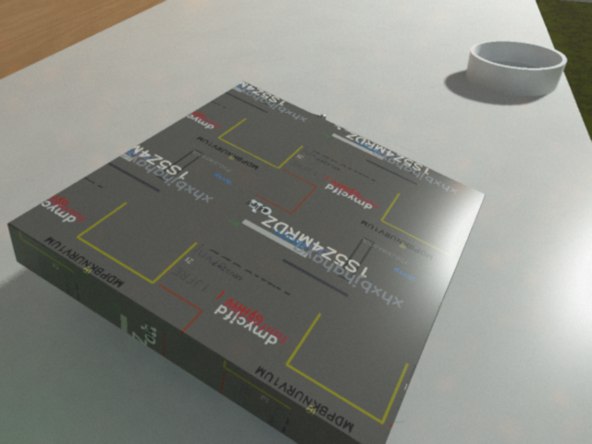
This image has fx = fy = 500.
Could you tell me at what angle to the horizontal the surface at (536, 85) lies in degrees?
87 degrees
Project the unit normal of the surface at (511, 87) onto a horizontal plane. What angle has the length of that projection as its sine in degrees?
87 degrees
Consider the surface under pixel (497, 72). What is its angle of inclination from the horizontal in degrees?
89 degrees
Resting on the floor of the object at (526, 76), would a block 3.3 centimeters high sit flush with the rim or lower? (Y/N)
N
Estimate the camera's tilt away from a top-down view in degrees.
53 degrees
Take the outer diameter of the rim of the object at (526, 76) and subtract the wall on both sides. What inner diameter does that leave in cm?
8.0 centimeters
